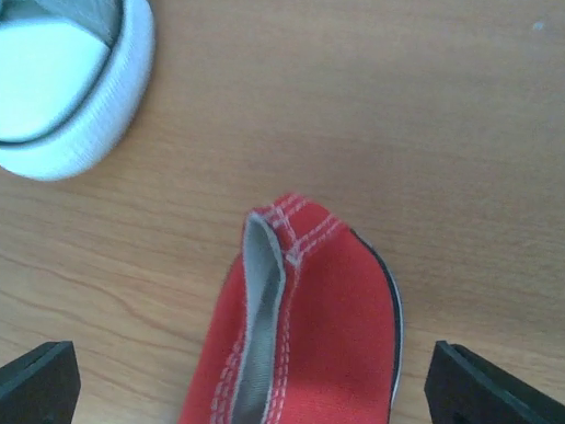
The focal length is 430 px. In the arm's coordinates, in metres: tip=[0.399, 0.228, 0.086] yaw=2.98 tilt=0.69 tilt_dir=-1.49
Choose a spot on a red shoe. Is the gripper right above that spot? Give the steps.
Red shoe: at (296, 379)
Where the gripper would land: (272, 353)
Offset right in the picture ≈ 0.006 m
Offset up in the picture ≈ -0.007 m
Picture right, in the arm's axes = (cos(yaw), sin(yaw)) = (cos(2.98), sin(2.98)) = (-0.987, 0.161)
Picture up, in the arm's axes = (-sin(yaw), cos(yaw)) = (-0.161, -0.987)
Move = offset right · picture right + offset up · picture up = 0.006 · (-0.987, 0.161) + (-0.007) · (-0.161, -0.987) = (-0.005, 0.008) m
New position = tip + move = (0.399, 0.228) + (-0.005, 0.008) = (0.394, 0.236) m
Distance to move = √((-0.005)² + 0.008²) = 0.009 m
Lined up (within 0.02 m)? 0.009 < 0.02, so yes
